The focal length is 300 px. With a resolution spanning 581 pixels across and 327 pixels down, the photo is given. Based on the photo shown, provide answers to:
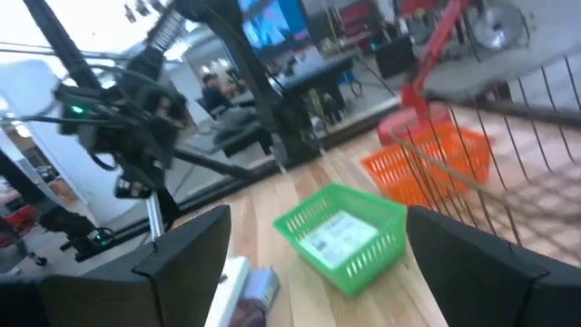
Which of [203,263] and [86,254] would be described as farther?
[86,254]

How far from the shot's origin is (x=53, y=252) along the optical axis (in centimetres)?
364.4

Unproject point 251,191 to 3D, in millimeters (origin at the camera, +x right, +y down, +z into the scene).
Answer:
(-99, 62, 714)

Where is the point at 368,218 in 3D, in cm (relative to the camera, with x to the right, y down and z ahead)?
(9.9, 6.8, 38.1)

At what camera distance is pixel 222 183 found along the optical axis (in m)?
0.792

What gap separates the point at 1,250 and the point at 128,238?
14.301 ft

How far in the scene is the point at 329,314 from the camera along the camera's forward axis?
0.308 m

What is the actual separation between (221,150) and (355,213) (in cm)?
74.1

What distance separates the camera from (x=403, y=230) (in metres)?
0.322

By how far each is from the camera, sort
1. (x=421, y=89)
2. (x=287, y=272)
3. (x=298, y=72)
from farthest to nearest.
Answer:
(x=298, y=72) > (x=421, y=89) > (x=287, y=272)

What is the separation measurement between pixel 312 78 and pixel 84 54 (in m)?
0.790

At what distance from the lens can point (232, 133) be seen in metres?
1.095

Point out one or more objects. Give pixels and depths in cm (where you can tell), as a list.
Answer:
- wooden bench (427, 300)
- green basket (340, 231): 39.3 cm

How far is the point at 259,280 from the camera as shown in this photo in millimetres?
361

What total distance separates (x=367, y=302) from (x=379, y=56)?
3.974 meters

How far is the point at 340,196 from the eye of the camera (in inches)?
16.69

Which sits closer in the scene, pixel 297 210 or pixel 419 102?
pixel 297 210

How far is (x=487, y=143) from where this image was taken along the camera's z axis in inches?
14.54
